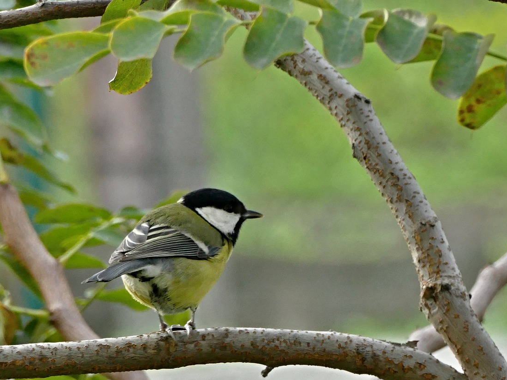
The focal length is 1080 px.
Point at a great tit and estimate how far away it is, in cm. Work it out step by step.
Pixel: (178, 252)
Edges: (132, 295), (237, 199)
Apparent span = sqrt((237 - 132)^2 + (295 - 199)^2) = 142 px
Actual span: about 7.5 cm
Depth = focal length * actual span / apparent span = 1080 * 7.5 / 142 = 57.0 cm
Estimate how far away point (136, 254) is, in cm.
54.0
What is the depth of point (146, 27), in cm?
37.4
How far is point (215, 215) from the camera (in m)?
0.657
